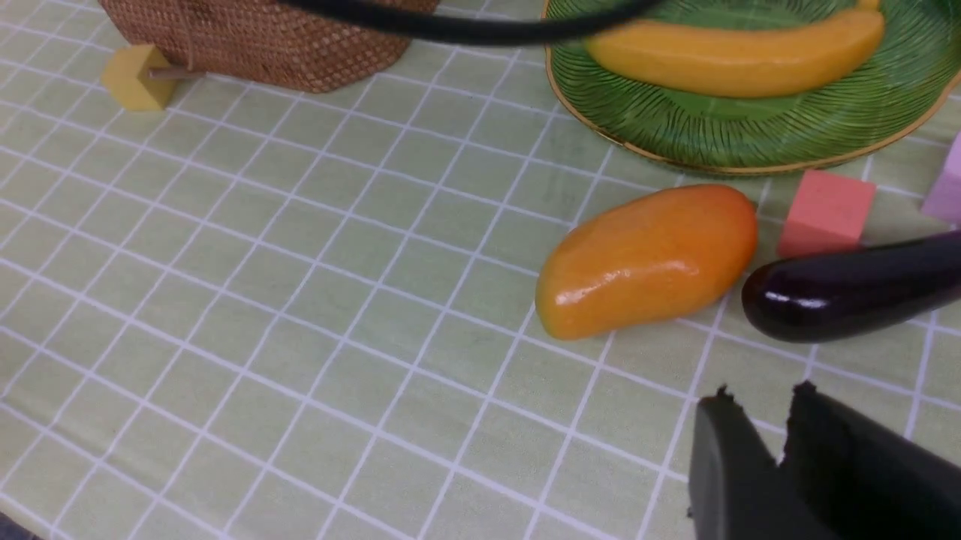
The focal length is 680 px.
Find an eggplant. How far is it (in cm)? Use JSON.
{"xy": [829, 297], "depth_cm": 31.3}
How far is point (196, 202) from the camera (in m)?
0.48
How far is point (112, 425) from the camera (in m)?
0.40
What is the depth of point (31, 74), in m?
0.61
